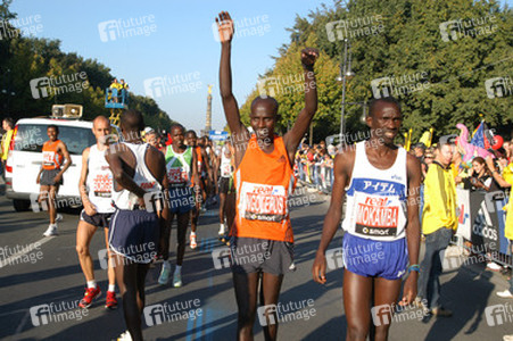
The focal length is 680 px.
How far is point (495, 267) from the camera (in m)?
9.404
